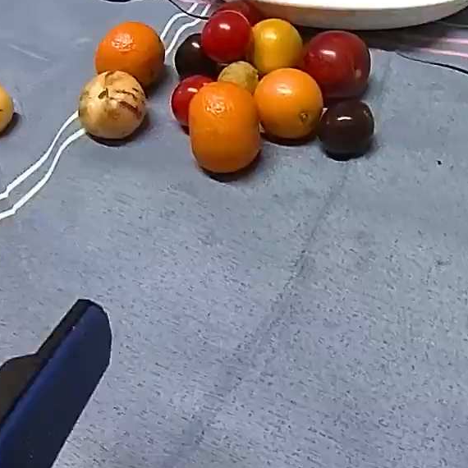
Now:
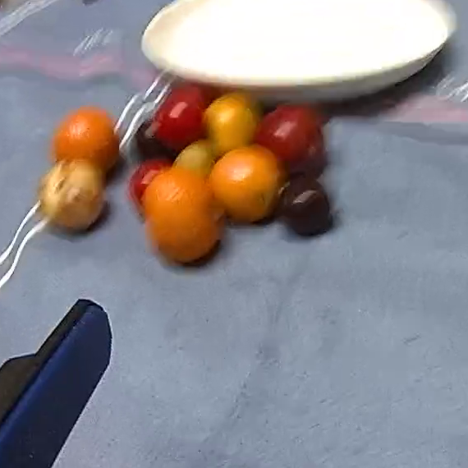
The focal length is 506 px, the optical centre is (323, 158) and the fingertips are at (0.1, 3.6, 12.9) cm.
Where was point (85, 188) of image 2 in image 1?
[127, 98]
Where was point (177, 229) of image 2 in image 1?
[219, 141]
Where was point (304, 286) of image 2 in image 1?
[341, 205]
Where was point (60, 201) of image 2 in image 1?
[101, 110]
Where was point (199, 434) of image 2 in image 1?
[233, 340]
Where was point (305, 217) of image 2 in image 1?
[345, 138]
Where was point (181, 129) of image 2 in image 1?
[225, 47]
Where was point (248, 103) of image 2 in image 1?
[293, 26]
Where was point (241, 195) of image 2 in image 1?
[284, 113]
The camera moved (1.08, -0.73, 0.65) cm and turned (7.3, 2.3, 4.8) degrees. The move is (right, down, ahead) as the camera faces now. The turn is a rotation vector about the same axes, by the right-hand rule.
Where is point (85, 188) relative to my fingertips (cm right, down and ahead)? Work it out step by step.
Same point in image 1: (127, 98)
Lens distortion: too large to triangulate
Estimated depth ≈ 24.9 cm
Right of the camera ≈ -12.7 cm
Down from the camera ≈ 1.6 cm
Offset = (right, down, depth) - fingertips = (-12.7, 1.6, 24.9) - (0.1, 3.6, 12.9) = (-12.8, -2.0, 12.0) cm
If I closed now, would that point be between the fingertips? no
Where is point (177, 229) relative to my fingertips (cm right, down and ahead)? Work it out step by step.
Same point in image 1: (219, 141)
Lens distortion: too large to triangulate
Estimated depth ≈ 22.0 cm
Right of the camera ≈ -6.6 cm
Down from the camera ≈ 3.2 cm
Offset = (right, down, depth) - fingertips = (-6.6, 3.2, 22.0) - (0.1, 3.6, 12.9) = (-6.7, -0.4, 9.1) cm
If I closed now, would that point be between the fingertips? no
